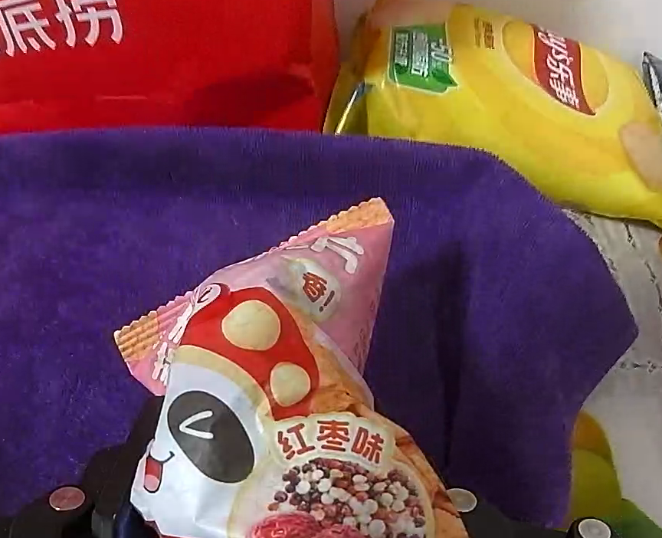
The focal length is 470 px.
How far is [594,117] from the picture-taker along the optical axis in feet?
0.607

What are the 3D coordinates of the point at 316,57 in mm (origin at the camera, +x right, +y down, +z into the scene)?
(-3, -75, 156)

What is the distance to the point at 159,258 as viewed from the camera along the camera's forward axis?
0.174m

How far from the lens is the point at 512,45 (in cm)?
19.4

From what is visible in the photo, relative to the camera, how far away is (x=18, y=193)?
18.7 centimetres

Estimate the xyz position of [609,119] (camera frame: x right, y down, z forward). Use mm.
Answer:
(133, -70, 186)

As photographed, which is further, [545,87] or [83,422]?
[545,87]

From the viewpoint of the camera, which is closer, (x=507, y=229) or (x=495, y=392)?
(x=495, y=392)

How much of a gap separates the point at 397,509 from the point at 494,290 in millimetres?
100

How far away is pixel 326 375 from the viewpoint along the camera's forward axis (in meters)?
0.075

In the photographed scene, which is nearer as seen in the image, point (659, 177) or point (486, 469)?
point (486, 469)

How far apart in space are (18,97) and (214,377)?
17.5cm

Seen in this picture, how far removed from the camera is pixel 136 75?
154mm

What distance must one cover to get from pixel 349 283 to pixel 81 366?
0.109 meters

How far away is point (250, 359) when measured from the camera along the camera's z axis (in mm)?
72

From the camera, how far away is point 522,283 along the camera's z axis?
144mm

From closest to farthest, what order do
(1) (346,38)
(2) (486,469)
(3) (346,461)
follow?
(3) (346,461) → (2) (486,469) → (1) (346,38)

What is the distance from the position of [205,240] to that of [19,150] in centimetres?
9.9

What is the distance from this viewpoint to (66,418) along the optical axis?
0.137 meters

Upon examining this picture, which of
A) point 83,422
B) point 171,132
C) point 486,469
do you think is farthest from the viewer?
point 171,132

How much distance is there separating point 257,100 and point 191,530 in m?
0.143

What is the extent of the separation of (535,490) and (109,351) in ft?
0.470

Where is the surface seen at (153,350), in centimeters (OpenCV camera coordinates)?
(-4.4, 2.0, 11.0)
